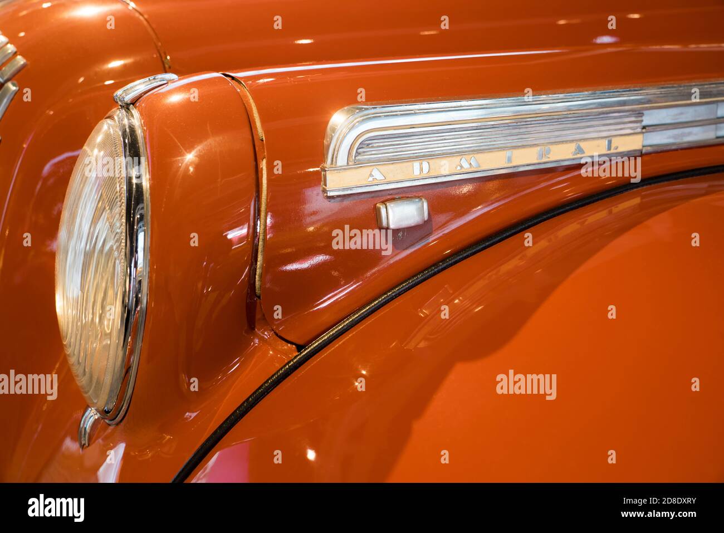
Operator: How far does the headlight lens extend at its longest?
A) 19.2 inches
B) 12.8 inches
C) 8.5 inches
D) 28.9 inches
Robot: C) 8.5 inches
